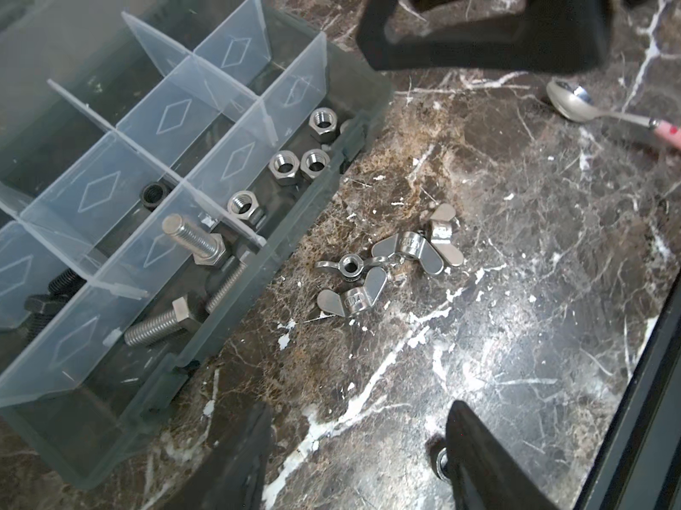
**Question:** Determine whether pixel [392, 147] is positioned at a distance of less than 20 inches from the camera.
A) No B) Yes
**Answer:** B

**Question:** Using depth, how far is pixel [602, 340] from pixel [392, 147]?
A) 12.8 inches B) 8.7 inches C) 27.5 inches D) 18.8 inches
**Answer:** B

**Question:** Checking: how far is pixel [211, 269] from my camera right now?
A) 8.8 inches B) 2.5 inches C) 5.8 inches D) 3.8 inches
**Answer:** A

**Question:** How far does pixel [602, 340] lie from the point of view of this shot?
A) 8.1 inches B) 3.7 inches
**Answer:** A

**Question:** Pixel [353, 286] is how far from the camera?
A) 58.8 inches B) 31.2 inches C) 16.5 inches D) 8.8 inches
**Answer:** D

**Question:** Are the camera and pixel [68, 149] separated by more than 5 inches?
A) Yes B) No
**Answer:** A

